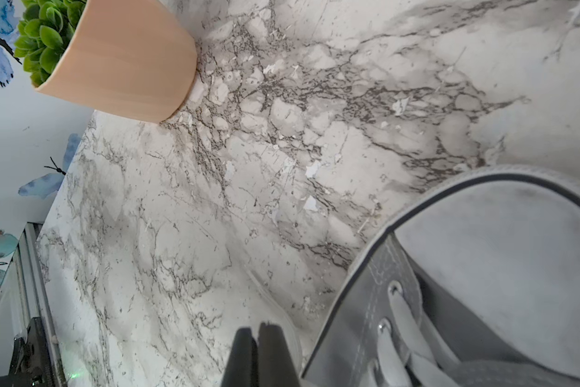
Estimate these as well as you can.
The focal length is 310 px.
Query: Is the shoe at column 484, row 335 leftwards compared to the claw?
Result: No.
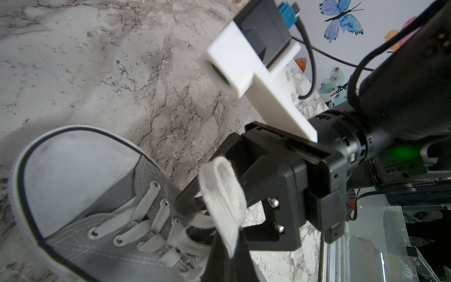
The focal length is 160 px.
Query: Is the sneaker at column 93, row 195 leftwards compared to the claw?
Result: Yes.
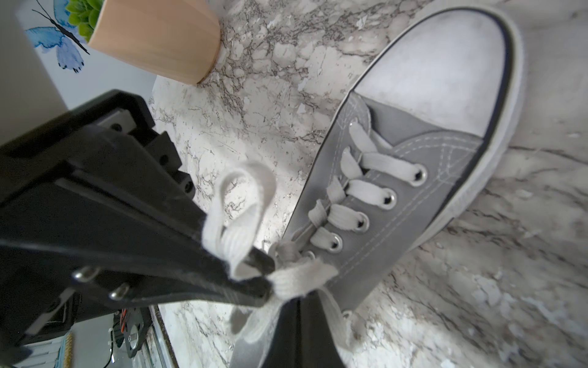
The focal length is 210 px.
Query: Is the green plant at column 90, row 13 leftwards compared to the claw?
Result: Yes.
